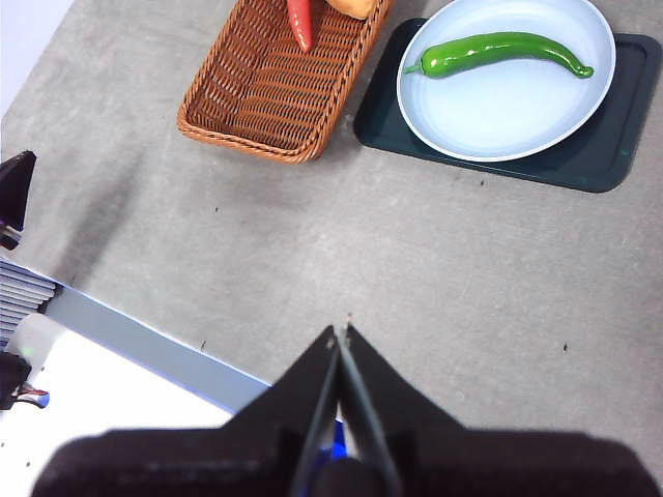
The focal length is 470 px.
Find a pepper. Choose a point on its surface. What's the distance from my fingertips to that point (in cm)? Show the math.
Where the fingertips would meet: pixel (343, 359), depth ≈ 12.3 cm
Pepper: pixel (497, 52), depth ≈ 46.1 cm
Ahead = object depth - fingertip depth = 46.1 - 12.3 = 33.8 cm
Right of the fingertips ≈ 15.4 cm
Down from the fingertips ≈ -22.1 cm
Distance = √(ahead² + right² + down²) = √(33.8² + 15.4² + (-22.1)²) = 43.2 cm
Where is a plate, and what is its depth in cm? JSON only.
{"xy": [487, 120], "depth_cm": 46.4}
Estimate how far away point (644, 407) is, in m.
0.349
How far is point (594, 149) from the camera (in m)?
0.421
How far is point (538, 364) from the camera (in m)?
0.383
